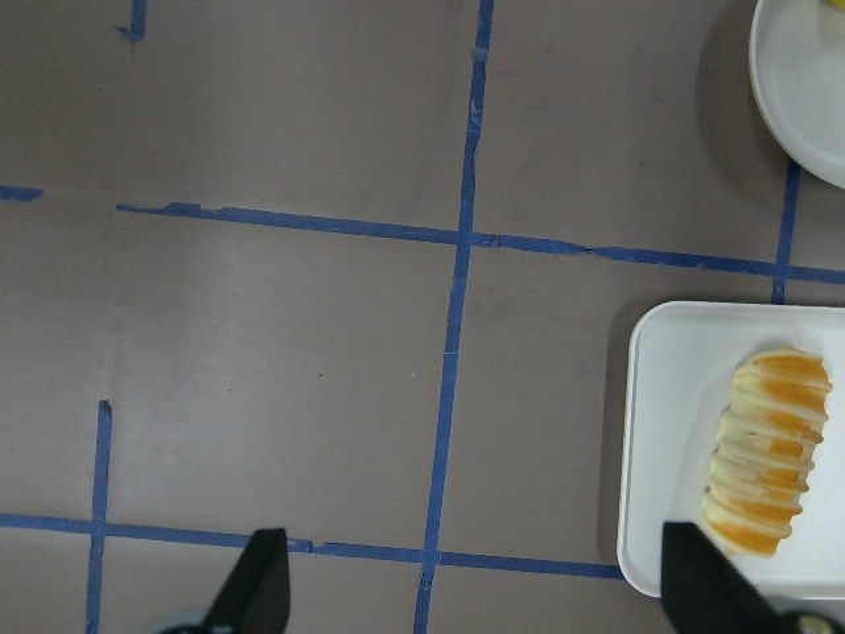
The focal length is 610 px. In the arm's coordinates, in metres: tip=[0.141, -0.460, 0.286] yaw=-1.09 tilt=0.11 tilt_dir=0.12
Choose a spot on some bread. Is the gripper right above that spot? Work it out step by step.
Bread: pixel (773, 422)
Where the gripper would land: (429, 396)
Gap right in the picture: about 0.236 m
Gap up in the picture: about -0.018 m
Picture right, in the arm's axes = (cos(yaw), sin(yaw)) = (cos(-1.09), sin(-1.09)) = (0.462, -0.887)
Picture up, in the arm's axes = (-sin(yaw), cos(yaw)) = (0.887, 0.462)
Move = gap right * picture right + gap up * picture up = 0.236 * (0.462, -0.887) + (-0.018) * (0.887, 0.462) = (0.093, -0.218) m
Goal = tip + move = (0.141, -0.460) + (0.093, -0.218) = (0.234, -0.678) m
Distance to move = sqrt(0.093^2 + (-0.218)^2) = 0.237 m
Lined up (within 0.02 m)? 0.237 >= 0.02, so no
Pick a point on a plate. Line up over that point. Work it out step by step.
Plate: pixel (691, 346)
Where the gripper would land: (429, 396)
Gap right in the picture: about 0.196 m
Gap up in the picture: about 0.033 m
Picture right, in the arm's axes = (cos(yaw), sin(yaw)) = (cos(-1.09), sin(-1.09)) = (0.462, -0.887)
Picture up, in the arm's axes = (-sin(yaw), cos(yaw)) = (0.887, 0.462)
Move = gap right * picture right + gap up * picture up = 0.196 * (0.462, -0.887) + 0.033 * (0.887, 0.462) = (0.120, -0.159) m
Goal = tip + move = (0.141, -0.460) + (0.120, -0.159) = (0.261, -0.619) m
Distance to move = sqrt(0.120^2 + (-0.159)^2) = 0.199 m
Lined up before the move (within 0.02 m)? 0.199 >= 0.02, so no
